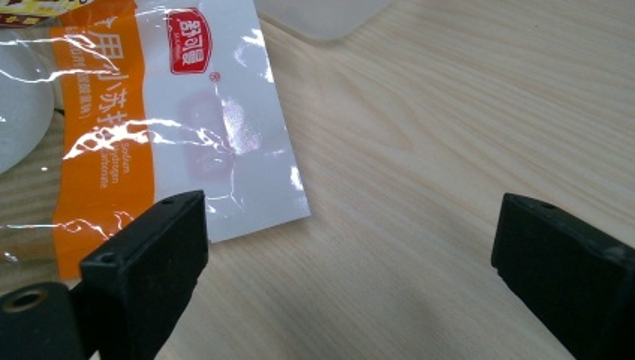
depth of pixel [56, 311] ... 0.049 m
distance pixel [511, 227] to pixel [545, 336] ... 0.064 m
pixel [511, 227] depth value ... 0.084 m
